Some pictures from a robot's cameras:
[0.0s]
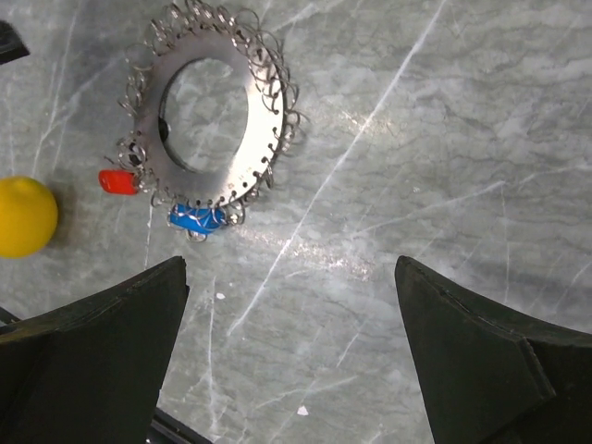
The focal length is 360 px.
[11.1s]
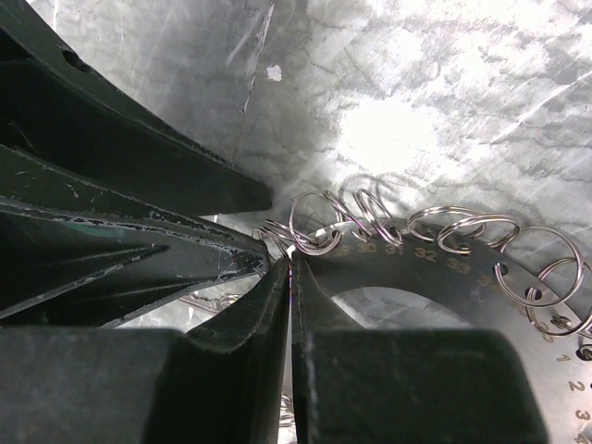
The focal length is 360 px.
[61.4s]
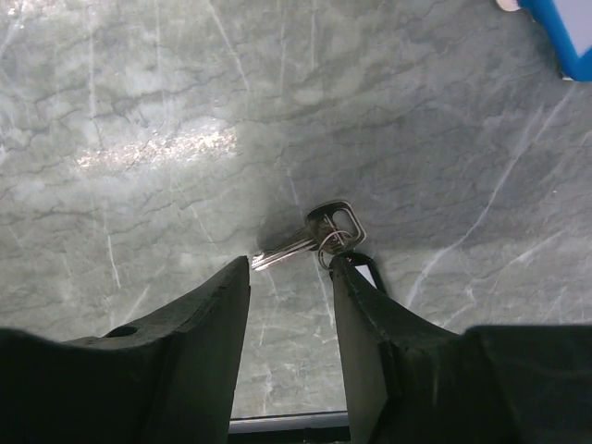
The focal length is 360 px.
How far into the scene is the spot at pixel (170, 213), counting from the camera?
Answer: about 15.2 centimeters
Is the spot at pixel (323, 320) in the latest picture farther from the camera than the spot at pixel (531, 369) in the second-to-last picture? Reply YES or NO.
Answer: YES
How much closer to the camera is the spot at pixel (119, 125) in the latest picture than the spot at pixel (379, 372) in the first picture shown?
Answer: 10.7 centimeters
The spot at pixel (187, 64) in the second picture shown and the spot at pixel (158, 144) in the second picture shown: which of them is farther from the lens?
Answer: the spot at pixel (187, 64) in the second picture shown
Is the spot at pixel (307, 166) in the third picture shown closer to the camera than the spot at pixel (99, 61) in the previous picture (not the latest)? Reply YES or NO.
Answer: YES
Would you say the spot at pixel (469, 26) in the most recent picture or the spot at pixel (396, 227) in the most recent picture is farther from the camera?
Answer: the spot at pixel (396, 227) in the most recent picture
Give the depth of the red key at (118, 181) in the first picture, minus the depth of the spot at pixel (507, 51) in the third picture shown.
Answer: 20.3 centimeters
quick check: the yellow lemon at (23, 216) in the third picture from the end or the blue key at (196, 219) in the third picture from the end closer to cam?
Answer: the blue key
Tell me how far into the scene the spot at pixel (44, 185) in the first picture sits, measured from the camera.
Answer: about 37.6 centimeters
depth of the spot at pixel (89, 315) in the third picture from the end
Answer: about 8.7 centimeters
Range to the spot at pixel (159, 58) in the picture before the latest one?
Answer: about 15.9 centimeters
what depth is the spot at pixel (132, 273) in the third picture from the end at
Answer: about 33.3 centimeters
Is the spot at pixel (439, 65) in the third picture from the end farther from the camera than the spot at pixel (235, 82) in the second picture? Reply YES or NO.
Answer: YES
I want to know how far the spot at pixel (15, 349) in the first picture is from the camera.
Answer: about 6.2 centimeters
